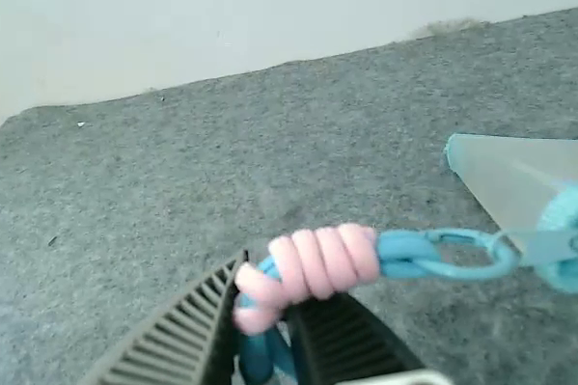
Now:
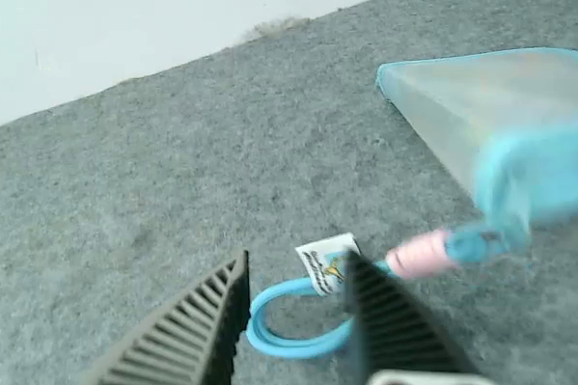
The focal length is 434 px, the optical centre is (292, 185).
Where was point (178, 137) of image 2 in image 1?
[335, 123]
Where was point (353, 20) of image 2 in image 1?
[540, 30]
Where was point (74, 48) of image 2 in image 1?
[253, 25]
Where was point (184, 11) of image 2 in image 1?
[362, 1]
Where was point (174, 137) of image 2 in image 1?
[331, 123]
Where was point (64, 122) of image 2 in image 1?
[230, 92]
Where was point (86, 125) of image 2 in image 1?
[250, 98]
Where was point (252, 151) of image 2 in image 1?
[410, 150]
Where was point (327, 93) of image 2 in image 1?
[501, 103]
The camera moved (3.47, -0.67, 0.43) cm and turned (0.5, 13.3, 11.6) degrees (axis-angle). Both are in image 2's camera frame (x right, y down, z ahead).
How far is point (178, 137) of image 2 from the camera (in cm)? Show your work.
Same point in image 1: (335, 123)
Lens distortion: small
Without the rotation = (335, 123) rotated by (-0.5, -13.3, -11.6) degrees = (221, 129)
Parallax in x = 221 - 178 = 43 px
Pixels from centre = 221 - 292 = -71 px
Depth = (focal length × move right - pixels from centre × move ahead) / parallax = (434 × 3.47 - (-71) × 0.43) / 43 = (1505.98 - (-30.53)) / 43 = 1536.51 / 43 = 35.7 cm
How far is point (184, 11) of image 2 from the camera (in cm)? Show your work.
Same point in image 1: (362, 1)
Lens distortion: small
Without the rotation = (362, 1) rotated by (-0.5, -13.3, -11.6) degrees = (223, 5)
Parallax in x = 223 - 184 = 39 px
Pixels from centre = 223 - 292 = -69 px
Depth = (focal length × move right - pixels from centre × move ahead) / parallax = (434 × 3.47 - (-69) × 0.43) / 39 = (1505.98 - (-29.67)) / 39 = 1535.65 / 39 = 39.4 cm
